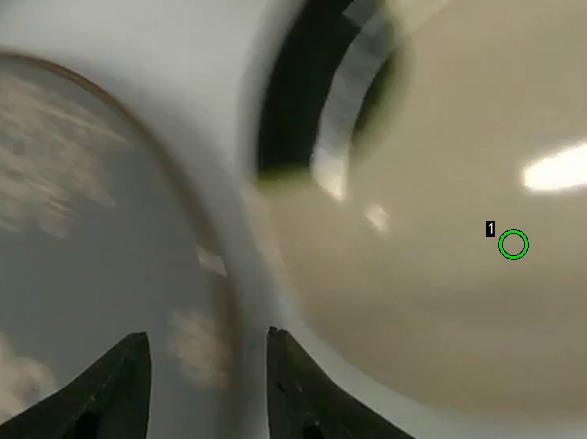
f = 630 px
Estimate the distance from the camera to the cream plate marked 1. 0.17 metres.
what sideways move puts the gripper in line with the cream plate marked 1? 0.08 metres to the right.
